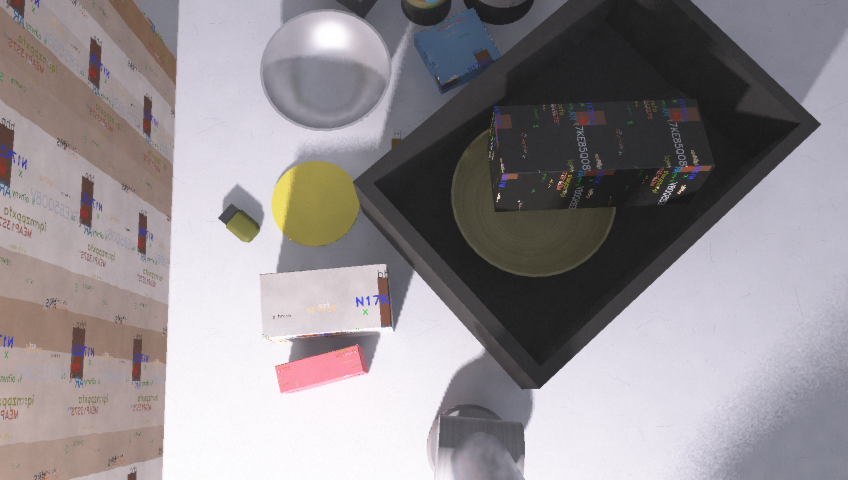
Along the camera's viewing axis, the coaster located at (315, 203) is 81.3 cm out.
In this image, the depth of the spot at (380, 399) is roughly 77.3 cm.
The z-distance from the camera to the plug located at (240, 223) is 79.6 cm.
The box located at (321, 369) appears at a camera distance of 71.2 cm.
The distance from the camera to the spot at (366, 278) comes out to 72.4 cm.
The range from the camera to the spot at (435, 6) is 82.2 cm.
